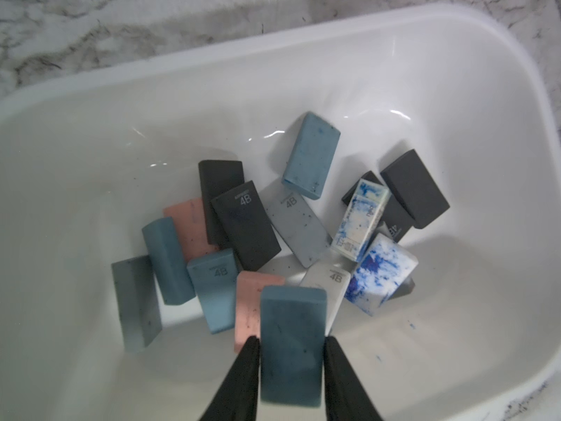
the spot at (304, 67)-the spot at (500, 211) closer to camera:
the spot at (304, 67)
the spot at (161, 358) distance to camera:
13.6 cm
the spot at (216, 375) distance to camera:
14.2 cm
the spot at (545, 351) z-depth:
10.5 cm
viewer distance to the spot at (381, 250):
13.0 cm
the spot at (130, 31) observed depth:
14.5 cm
